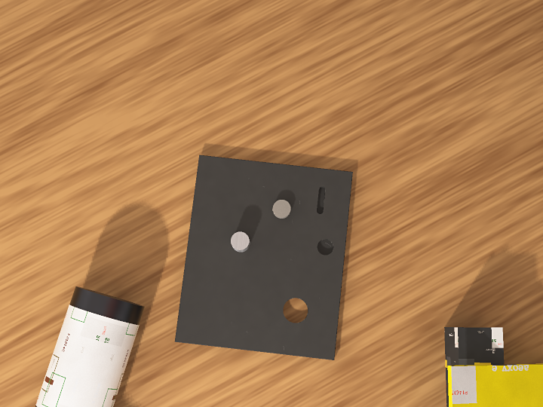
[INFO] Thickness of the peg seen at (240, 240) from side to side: 1.5 centimeters
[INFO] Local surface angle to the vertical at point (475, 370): 66°
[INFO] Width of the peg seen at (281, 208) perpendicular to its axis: 1.5 centimeters
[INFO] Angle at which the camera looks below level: 81°
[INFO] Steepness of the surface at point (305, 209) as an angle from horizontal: 0°
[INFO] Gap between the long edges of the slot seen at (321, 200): 0.6 centimeters
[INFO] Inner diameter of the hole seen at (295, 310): 2.1 centimeters
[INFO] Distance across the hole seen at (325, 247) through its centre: 1.4 centimeters
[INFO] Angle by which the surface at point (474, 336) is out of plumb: 90°
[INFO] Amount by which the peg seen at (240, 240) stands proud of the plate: 1.8 centimeters
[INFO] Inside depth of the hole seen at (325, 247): 0.5 centimeters
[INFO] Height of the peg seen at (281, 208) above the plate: 0.7 centimeters
